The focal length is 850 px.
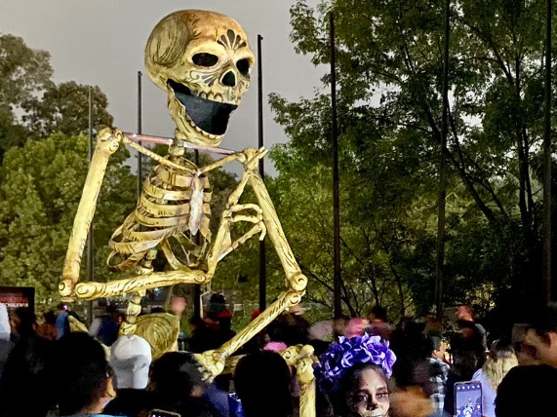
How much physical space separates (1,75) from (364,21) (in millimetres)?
26020

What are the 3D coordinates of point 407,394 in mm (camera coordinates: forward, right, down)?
(4639, 712, 1036)

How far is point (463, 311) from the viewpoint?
37.7 ft

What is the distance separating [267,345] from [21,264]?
1095 inches

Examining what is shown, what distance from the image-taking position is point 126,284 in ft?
26.4

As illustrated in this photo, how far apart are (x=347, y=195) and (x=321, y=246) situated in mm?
2587

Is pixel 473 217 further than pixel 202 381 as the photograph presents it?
Yes

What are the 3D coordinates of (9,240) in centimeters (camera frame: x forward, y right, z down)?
(3555, -1046, 128)

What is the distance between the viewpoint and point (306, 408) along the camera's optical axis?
6.62 metres

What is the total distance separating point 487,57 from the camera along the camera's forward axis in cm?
2236

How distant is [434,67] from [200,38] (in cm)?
1504

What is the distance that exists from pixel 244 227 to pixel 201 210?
26.4 metres

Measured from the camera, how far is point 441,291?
17.8m

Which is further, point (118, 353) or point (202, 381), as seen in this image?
point (118, 353)

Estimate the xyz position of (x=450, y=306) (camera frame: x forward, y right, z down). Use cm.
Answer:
(2221, 457, 262)

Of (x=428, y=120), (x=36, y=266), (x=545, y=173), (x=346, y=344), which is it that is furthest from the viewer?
(x=36, y=266)

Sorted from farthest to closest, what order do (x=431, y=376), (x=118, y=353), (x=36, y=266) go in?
(x=36, y=266)
(x=118, y=353)
(x=431, y=376)

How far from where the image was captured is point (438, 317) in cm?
1464

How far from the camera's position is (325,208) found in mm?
27885

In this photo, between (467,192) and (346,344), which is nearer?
(346,344)

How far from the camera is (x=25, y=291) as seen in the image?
1841 centimetres

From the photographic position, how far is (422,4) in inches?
861

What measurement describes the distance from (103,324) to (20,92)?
36.8 m
